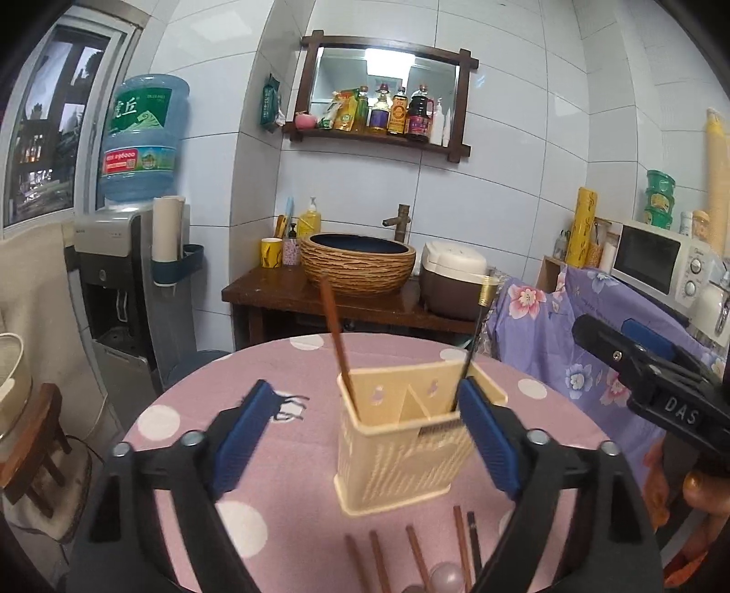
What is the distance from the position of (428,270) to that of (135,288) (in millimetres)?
813

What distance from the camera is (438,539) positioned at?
8.38 inches

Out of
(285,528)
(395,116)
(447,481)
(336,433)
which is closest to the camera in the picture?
(285,528)

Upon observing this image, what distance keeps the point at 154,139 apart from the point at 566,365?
58.78 inches

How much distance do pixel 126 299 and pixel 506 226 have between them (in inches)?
57.68

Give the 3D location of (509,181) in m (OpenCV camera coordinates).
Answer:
(0.645, -0.559, 1.049)

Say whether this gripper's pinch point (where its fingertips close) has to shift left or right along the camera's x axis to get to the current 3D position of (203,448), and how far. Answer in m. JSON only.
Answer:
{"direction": "left", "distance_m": 0.049}

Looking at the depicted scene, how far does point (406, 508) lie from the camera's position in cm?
25.2

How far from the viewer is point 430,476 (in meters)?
0.241

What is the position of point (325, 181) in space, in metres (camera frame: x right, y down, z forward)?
(-0.166, -0.521, 1.084)

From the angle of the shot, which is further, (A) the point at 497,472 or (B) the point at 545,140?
(B) the point at 545,140

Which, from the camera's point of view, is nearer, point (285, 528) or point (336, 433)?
point (285, 528)

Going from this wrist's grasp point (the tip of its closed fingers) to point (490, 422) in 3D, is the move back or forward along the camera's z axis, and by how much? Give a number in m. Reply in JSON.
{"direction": "back", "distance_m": 0.047}

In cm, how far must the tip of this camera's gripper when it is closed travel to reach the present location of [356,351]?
43.4

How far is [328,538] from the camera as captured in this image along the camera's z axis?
0.683ft

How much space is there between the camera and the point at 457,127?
945 mm

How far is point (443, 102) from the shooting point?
3.096 ft

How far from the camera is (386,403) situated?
0.850ft

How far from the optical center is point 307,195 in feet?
3.626

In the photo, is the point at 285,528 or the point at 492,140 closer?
the point at 285,528

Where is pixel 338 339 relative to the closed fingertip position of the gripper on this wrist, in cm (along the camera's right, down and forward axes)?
(-2.1, -0.9, 8.8)

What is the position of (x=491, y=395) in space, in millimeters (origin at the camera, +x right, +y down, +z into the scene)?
(117, 83, 234)

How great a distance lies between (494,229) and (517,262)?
0.204 meters

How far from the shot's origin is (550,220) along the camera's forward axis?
1.101 meters

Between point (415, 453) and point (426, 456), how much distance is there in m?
0.017

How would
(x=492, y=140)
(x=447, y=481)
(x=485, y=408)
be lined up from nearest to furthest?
1. (x=485, y=408)
2. (x=447, y=481)
3. (x=492, y=140)

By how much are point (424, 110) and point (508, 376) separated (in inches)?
37.98
